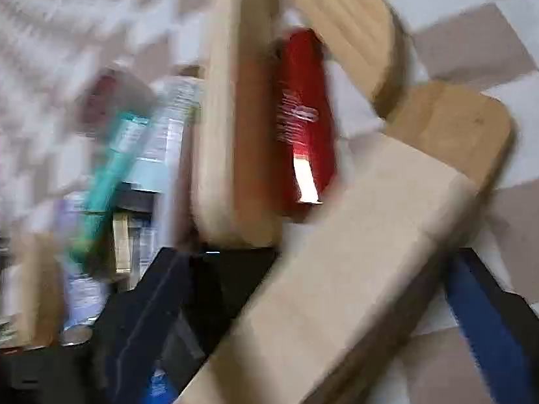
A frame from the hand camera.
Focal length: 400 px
Does the red tube fail to be farther from the camera than the long pale wooden block at column 346, row 286?
no
If you index the photo as a matrix with rows counted from the top, does the long pale wooden block at column 346, row 286 sit in an earlier row than the red tube?
no
Reading the image line by line, starting at the top like a page of text, which of the red tube or the long pale wooden block at column 346, row 286 comes later?
the long pale wooden block
